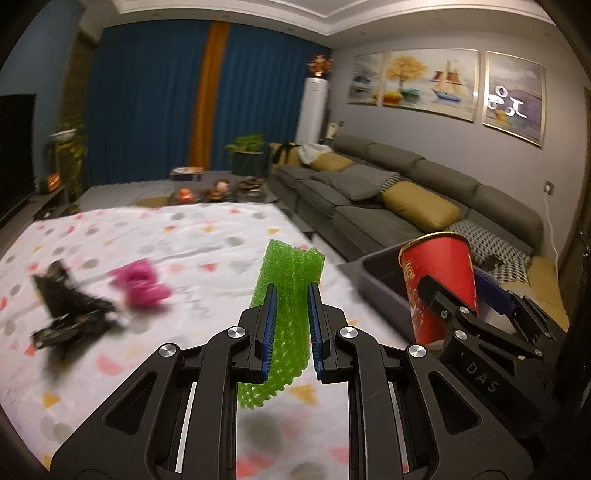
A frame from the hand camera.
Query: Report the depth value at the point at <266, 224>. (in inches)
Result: roughly 20.5 inches
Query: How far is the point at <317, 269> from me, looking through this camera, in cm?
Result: roughly 13.3 centimeters
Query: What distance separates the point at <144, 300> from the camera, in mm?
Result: roughly 226 millimeters
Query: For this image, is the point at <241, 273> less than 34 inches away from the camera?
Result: yes
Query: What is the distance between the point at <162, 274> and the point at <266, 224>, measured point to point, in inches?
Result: roughly 10.7 inches
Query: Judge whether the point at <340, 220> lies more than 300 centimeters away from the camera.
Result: no
